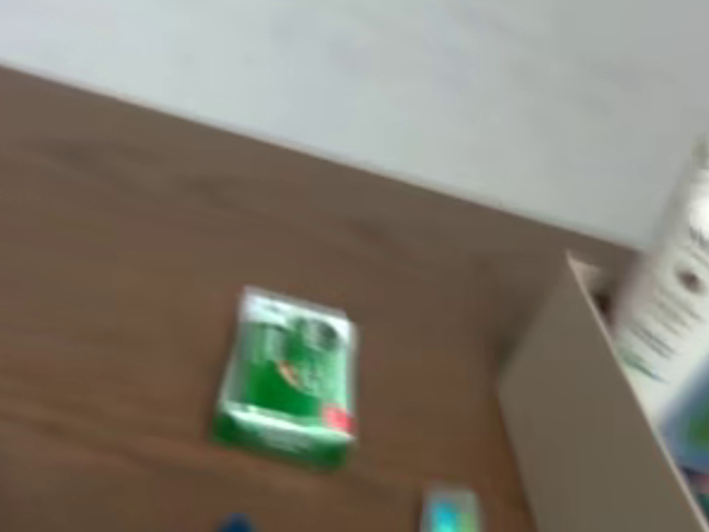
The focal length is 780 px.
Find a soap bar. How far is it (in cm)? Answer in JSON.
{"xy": [287, 382], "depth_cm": 34.2}
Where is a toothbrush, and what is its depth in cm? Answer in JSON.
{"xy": [452, 530], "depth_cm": 34.2}
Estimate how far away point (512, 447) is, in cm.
41.5
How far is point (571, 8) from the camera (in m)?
0.582
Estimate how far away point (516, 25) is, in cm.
58.1
